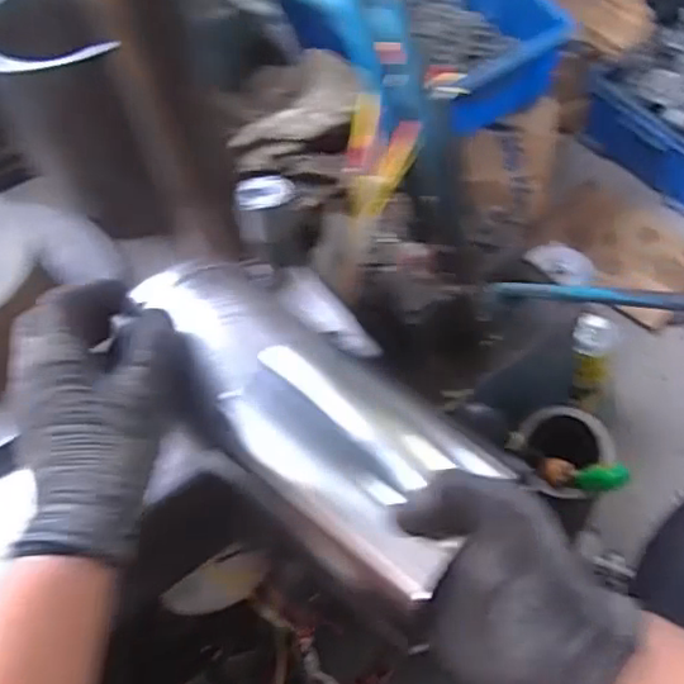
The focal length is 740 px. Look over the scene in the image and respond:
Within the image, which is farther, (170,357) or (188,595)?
(188,595)

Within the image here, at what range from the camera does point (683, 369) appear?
1.067 metres

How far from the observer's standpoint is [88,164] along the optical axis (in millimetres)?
625

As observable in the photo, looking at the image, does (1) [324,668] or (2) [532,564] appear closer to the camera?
(2) [532,564]

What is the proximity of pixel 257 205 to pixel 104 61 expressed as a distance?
15.2cm

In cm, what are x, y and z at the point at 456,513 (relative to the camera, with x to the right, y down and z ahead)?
(5.7, 8.2, 36.3)

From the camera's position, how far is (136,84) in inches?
21.17

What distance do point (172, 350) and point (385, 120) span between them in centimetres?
31.1

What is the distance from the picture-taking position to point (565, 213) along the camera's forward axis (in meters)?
1.314

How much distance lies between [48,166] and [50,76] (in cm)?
10.6

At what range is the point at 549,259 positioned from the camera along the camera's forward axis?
3.267 ft

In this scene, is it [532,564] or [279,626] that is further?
[279,626]

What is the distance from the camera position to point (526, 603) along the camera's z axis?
1.130 ft

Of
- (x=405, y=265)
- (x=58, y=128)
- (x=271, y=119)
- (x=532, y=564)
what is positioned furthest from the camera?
(x=271, y=119)

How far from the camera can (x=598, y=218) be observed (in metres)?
1.291

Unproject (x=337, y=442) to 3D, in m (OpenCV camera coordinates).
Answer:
(-0.001, 0.063, 0.488)

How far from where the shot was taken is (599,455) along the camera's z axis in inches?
32.90

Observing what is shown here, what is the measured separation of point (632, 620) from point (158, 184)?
18.03 inches

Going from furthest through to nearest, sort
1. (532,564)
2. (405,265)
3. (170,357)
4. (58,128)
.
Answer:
1. (405,265)
2. (58,128)
3. (170,357)
4. (532,564)

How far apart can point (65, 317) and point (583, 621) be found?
31.8cm

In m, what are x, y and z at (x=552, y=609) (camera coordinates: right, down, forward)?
(0.098, 0.122, 0.342)

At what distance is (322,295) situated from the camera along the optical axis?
641 mm
